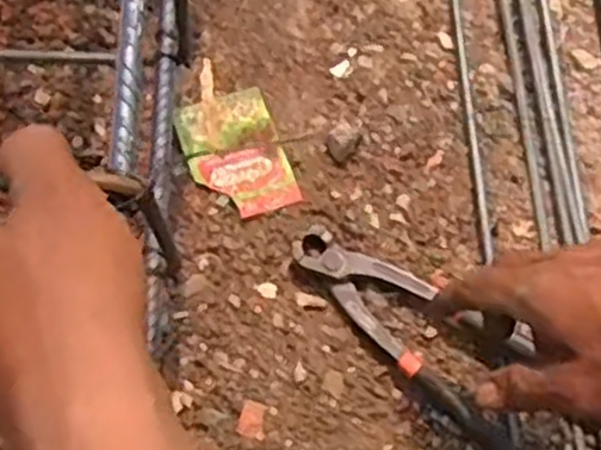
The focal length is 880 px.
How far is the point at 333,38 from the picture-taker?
64.2 centimetres

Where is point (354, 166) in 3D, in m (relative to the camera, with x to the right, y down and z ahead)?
(0.037, -0.040, 0.605)

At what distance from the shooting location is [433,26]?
645 millimetres

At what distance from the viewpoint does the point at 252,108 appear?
615mm

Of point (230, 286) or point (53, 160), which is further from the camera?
point (230, 286)

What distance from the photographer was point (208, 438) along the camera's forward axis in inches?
21.22

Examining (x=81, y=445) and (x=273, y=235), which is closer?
(x=81, y=445)

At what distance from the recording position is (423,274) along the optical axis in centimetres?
57.5

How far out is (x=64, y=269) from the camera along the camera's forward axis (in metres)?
0.262

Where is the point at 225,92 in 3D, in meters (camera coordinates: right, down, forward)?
(-0.053, -0.095, 0.626)

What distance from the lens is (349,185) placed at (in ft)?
1.965

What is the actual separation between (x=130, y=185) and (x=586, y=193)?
1.222 feet

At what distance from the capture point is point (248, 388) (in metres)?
0.550

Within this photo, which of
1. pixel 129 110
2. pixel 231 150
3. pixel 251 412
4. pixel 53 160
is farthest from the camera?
pixel 231 150

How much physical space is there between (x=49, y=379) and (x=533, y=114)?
452 millimetres

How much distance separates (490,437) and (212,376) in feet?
0.564

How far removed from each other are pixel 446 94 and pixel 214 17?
178 millimetres

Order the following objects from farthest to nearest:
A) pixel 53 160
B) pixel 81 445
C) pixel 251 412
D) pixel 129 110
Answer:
pixel 251 412
pixel 129 110
pixel 53 160
pixel 81 445

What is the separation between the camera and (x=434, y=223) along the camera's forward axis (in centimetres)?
58.8

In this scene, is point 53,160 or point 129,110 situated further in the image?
point 129,110

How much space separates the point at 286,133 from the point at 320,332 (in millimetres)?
144

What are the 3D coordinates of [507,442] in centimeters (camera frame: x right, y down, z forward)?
(12.3, 13.0, 53.5)

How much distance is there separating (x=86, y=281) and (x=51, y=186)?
3.7cm
